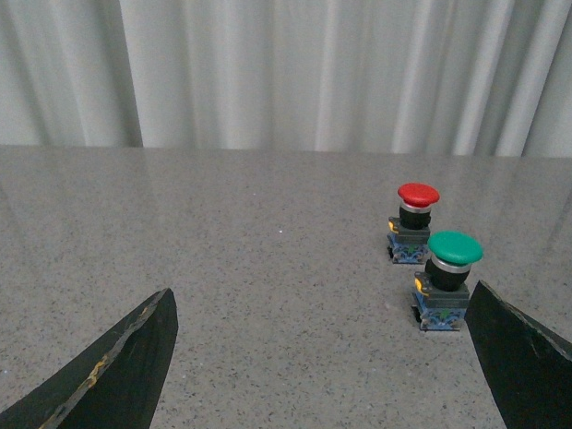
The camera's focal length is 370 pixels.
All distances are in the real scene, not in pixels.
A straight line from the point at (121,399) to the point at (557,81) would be 794 millimetres long.
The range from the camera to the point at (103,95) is 658 millimetres.
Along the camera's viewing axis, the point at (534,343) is 78 millimetres out.
